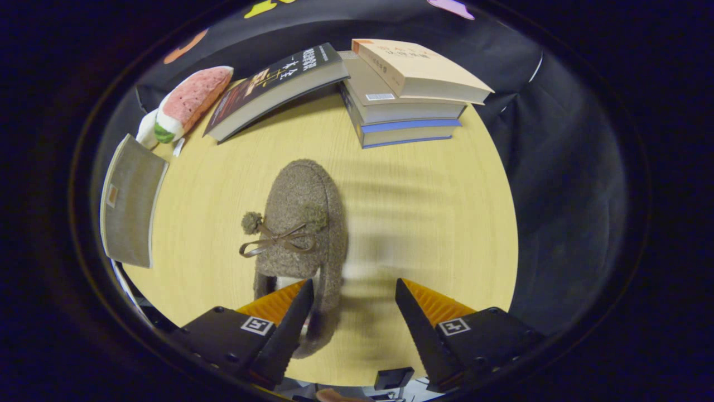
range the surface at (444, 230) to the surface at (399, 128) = 0.166 m
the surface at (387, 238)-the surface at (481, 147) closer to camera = the surface at (387, 238)
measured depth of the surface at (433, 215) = 0.224 m
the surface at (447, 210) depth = 0.228 m
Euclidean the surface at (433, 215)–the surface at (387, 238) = 0.072 m
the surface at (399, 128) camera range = 0.218 m
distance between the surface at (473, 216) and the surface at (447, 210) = 0.049 m
